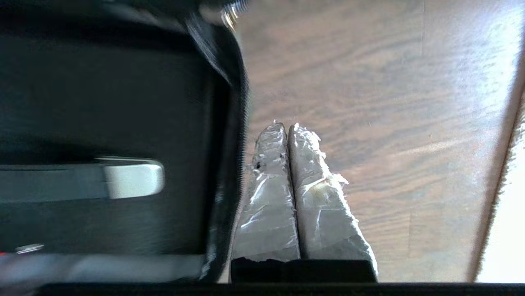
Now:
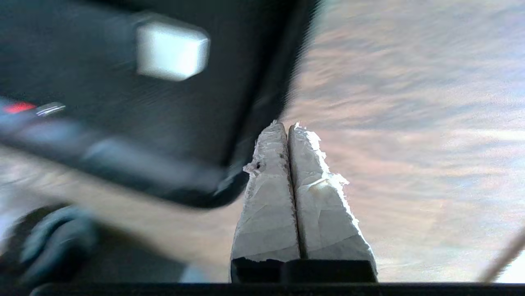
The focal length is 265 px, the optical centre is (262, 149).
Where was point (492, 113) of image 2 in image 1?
[414, 134]
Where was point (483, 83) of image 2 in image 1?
[397, 114]
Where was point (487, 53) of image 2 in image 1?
[390, 94]
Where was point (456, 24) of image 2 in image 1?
[359, 79]
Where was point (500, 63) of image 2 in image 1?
[402, 98]
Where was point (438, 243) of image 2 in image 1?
[419, 252]
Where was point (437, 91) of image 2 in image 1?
[365, 129]
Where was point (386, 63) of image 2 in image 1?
[318, 119]
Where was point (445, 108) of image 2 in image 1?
[377, 140]
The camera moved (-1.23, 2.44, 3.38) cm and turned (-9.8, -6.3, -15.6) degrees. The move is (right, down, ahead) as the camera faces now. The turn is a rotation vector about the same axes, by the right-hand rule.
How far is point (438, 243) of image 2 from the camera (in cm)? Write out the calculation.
In image 1: (419, 252)
Lens distortion: small
Corrected for the turn = (419, 252) rotated by (9.8, 6.3, 15.6) degrees = (420, 250)
Disparity in x = 420 − 438 = -18 px
Pixels from centre = 420 − 262 = 158 px
Depth = (focal length × move right − pixels from centre × move ahead) / disparity = (265 × (-1.23) − 158 × 3.38) / (-18) = (-325.95 − 534.04) / (-18) = -859.99 / (-18) = 47.8 cm
